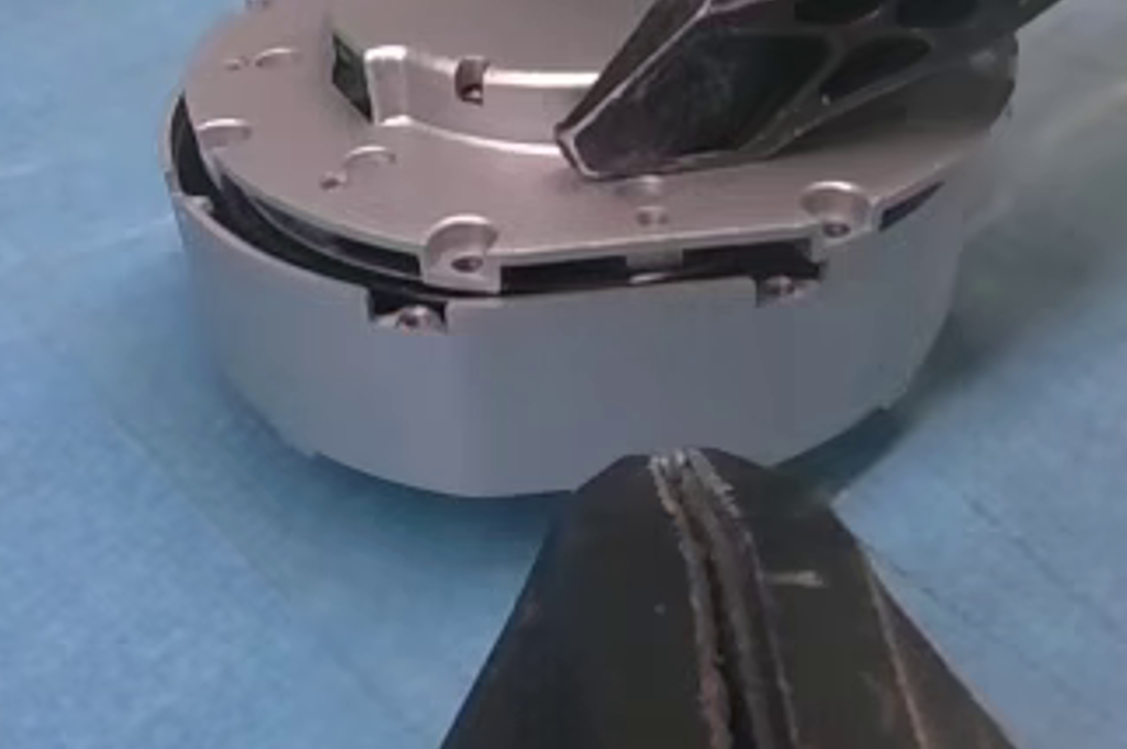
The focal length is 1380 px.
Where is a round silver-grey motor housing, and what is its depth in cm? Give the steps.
Pixel: (449, 313)
Edges: (182, 239), (987, 133)
Size in pixels = √((987 − 182)² + (239 − 133)²) = 812 px
Real size ≈ 8.1 cm
Depth = focal length × real size ÷ size in pixels = 1380 × 8.1 ÷ 812 = 13.8 cm
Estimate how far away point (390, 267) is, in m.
0.130
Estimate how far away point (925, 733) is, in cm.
6.9
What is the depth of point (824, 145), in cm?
13.2
